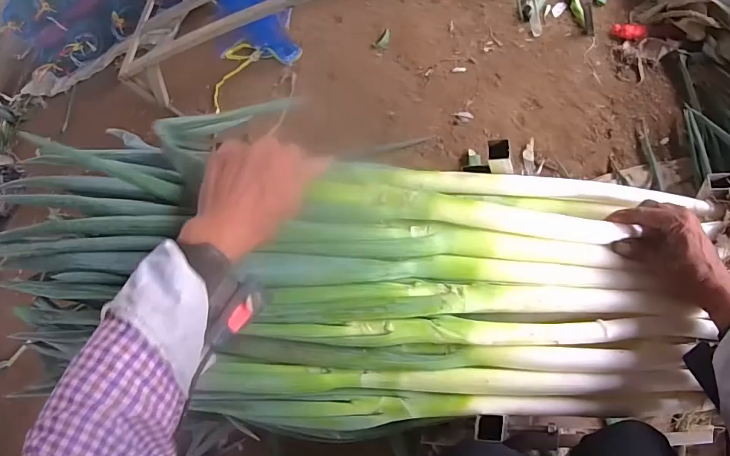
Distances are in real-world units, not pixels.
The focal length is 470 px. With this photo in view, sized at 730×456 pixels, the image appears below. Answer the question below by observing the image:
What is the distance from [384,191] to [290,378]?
0.202 metres

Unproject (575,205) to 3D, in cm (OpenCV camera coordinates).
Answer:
(23.9, -2.8, 50.0)

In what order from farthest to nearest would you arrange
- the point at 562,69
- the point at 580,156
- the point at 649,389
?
1. the point at 562,69
2. the point at 580,156
3. the point at 649,389

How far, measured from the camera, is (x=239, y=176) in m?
0.416

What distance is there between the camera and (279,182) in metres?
0.433

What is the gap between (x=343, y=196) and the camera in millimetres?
449

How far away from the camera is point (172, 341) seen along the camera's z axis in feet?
1.017

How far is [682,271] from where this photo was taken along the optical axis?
14.53 inches

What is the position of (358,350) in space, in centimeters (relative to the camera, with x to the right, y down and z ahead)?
(-0.6, 11.3, 42.8)

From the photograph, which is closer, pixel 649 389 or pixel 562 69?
pixel 649 389

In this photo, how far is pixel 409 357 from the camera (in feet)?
1.397

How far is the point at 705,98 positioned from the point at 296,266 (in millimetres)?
990

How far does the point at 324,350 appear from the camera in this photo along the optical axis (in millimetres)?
432

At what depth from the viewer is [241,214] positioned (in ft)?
1.300

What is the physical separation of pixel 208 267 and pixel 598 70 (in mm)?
1016

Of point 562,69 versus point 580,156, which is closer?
point 580,156

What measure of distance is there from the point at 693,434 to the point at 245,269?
0.616 metres

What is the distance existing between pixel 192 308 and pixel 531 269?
12.35 inches

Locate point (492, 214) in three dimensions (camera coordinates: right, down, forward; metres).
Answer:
(0.123, -0.014, 0.447)

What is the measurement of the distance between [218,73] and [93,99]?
0.959 meters

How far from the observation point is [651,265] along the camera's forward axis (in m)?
0.400

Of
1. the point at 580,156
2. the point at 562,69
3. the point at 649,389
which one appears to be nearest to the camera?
the point at 649,389
